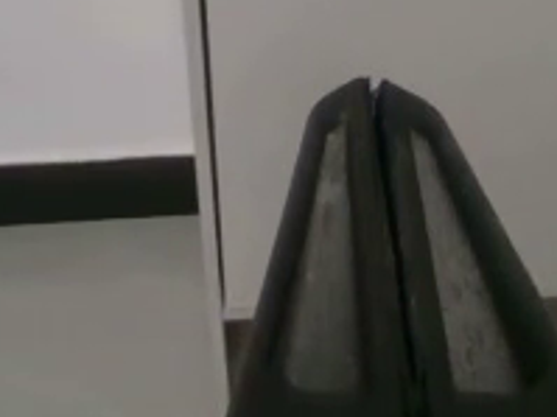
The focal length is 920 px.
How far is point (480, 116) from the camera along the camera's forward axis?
1.860 ft

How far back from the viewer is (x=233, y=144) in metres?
0.55

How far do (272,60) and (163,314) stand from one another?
410mm

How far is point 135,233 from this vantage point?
0.93m

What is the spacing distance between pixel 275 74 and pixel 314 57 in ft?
0.08

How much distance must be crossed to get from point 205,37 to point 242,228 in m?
0.15

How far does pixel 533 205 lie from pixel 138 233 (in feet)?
1.43

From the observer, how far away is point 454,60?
0.54 m

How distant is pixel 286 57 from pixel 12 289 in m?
0.48

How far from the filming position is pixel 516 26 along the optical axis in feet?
1.73

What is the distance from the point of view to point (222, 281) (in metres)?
0.63

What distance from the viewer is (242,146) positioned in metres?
0.55

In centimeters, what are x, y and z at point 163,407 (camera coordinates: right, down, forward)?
(-9.8, 17.0, 80.1)

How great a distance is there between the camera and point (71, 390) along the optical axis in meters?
0.81

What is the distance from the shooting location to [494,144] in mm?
586

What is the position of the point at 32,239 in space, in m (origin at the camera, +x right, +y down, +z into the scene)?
(-0.247, 0.030, 0.928)

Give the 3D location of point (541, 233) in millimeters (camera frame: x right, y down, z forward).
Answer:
(189, 17, 650)

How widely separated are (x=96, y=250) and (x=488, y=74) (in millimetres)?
496
